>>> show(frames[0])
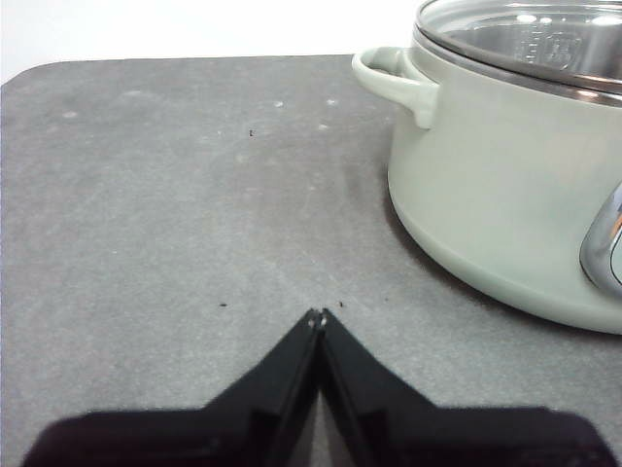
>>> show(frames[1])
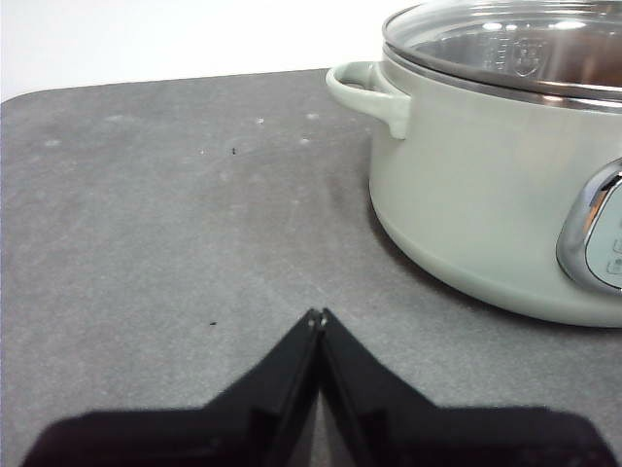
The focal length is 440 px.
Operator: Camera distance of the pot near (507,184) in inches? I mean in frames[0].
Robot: 8.2
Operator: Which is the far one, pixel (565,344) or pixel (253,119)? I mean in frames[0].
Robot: pixel (253,119)
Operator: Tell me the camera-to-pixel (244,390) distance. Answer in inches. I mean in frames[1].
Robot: 3.3
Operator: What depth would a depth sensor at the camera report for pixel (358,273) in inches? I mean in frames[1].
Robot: 12.0
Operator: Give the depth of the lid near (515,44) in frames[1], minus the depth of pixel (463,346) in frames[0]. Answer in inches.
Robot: 4.0
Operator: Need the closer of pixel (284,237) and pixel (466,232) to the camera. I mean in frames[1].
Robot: pixel (466,232)
